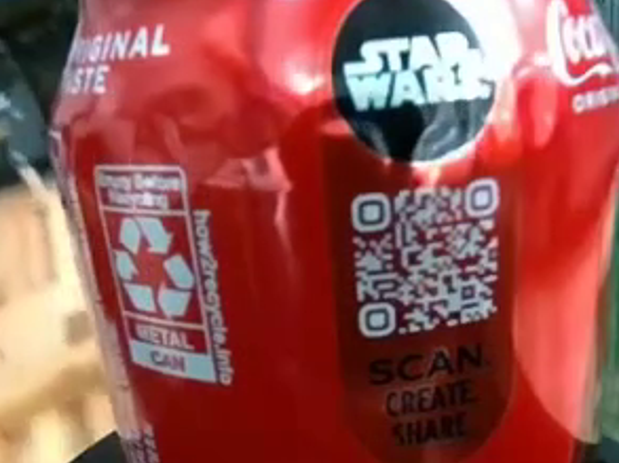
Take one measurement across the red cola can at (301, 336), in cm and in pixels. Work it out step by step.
True size ≈ 5.6 cm
Edge pixels: (100, 336), (594, 336)
Size in the image = 594 − 100 = 494 px
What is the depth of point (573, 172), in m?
0.067
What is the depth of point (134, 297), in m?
0.070
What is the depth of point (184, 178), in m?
0.062
